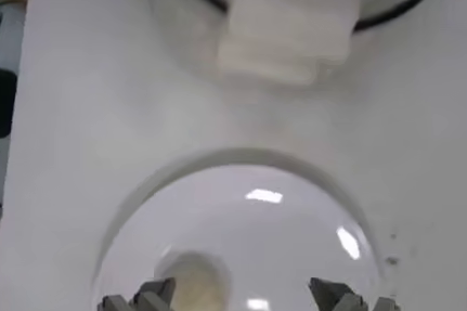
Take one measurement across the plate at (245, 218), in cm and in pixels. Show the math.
True size: about 27.3 cm
Opposite edges: (114, 239), (369, 242)
Apparent size = sqrt((369 - 114)^2 + (242 - 239)^2) = 255 px
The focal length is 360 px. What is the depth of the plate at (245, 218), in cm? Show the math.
Distance from the camera = focal length * true size / apparent size = 360 * 27.3 / 255 = 38.5 cm
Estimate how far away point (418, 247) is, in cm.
42.8
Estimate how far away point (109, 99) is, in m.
0.40
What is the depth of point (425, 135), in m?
0.44
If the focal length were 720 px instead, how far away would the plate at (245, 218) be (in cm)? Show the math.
Distance from the camera = focal length * true size / apparent size = 720 * 27.3 / 255 = 77.1 cm
